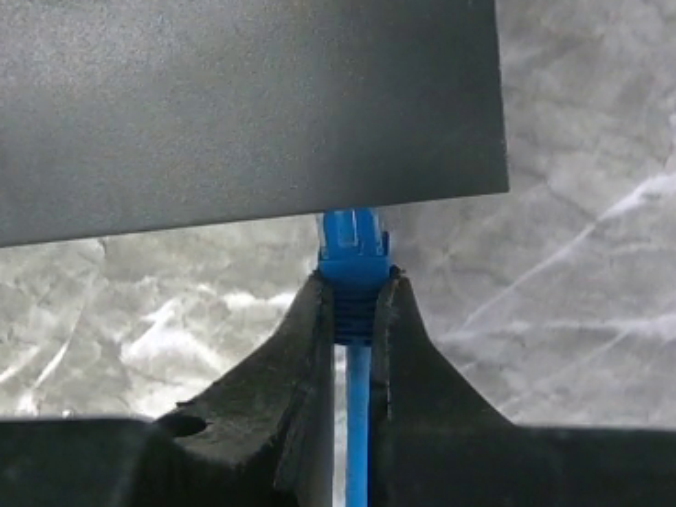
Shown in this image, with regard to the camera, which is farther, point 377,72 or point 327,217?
point 327,217

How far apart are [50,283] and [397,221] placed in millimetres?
78

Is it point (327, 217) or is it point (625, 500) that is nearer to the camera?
point (625, 500)

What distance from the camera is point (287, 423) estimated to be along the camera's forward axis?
7.7 cm

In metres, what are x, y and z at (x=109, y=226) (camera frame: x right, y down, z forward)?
(-0.038, -0.005, 0.124)

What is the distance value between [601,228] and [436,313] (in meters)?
0.039

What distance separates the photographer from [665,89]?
5.06 inches

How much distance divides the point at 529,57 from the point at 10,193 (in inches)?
3.66

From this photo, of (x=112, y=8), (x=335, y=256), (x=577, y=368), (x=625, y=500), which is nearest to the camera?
(x=625, y=500)

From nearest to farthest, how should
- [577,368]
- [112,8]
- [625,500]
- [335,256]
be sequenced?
1. [625,500]
2. [112,8]
3. [335,256]
4. [577,368]

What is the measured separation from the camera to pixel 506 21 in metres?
0.126

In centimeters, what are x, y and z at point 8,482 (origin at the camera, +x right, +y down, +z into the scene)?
(-1.5, 1.0, 3.4)

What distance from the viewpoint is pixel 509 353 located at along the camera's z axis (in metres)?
0.160

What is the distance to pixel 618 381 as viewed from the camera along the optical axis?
16.1 centimetres

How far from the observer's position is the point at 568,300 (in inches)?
6.00

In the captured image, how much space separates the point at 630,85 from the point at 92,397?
5.46 inches

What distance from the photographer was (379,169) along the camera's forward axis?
11.8 centimetres

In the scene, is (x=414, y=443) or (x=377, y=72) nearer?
(x=414, y=443)

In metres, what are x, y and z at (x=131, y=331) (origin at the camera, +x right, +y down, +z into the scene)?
(-0.046, 0.017, 0.167)

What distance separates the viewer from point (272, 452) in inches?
2.48

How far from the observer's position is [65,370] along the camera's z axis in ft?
0.573

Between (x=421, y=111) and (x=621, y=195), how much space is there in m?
0.052
